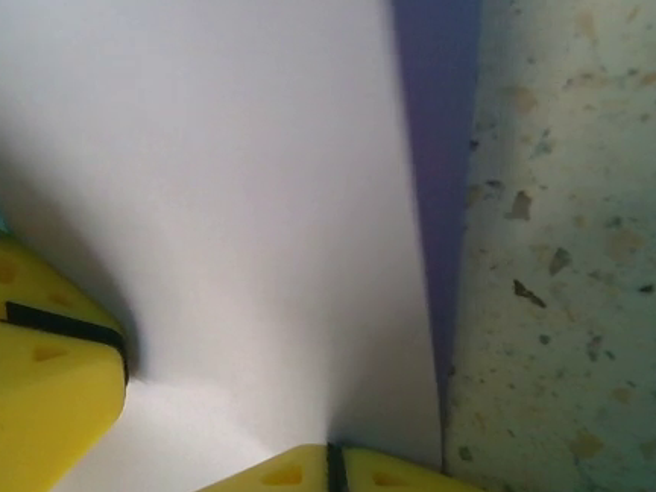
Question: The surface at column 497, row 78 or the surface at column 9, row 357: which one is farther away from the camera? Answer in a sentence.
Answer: The surface at column 9, row 357 sits farther back.

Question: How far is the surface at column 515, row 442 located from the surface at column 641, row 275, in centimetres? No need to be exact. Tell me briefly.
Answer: Straight line: 3 centimeters.

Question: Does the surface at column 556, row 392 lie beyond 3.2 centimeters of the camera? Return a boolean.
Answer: True

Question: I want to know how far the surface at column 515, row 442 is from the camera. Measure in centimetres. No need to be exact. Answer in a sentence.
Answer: That's 7 centimeters.

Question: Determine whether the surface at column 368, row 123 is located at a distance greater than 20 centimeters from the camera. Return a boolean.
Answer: False

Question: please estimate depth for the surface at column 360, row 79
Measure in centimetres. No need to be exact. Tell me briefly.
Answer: 7 centimeters from the camera.

